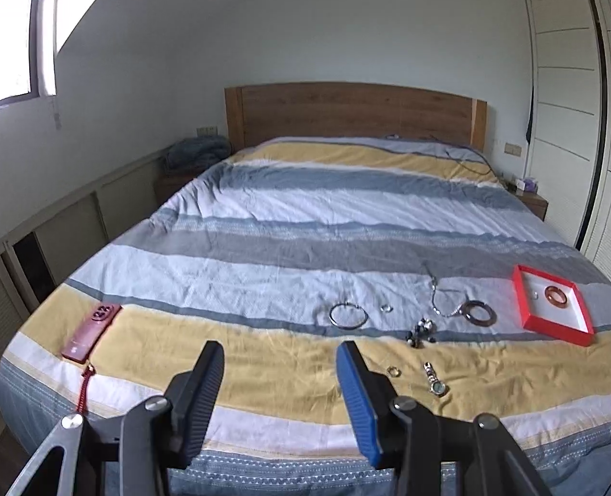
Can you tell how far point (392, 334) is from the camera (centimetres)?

Estimated at 48.7 centimetres.

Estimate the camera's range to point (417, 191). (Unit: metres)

That's 1.204 metres.

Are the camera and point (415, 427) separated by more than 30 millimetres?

yes

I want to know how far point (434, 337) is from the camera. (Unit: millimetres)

474 millimetres from the camera.

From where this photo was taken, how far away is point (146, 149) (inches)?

Somewhere near 65.9 inches.

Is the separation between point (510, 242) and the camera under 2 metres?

yes

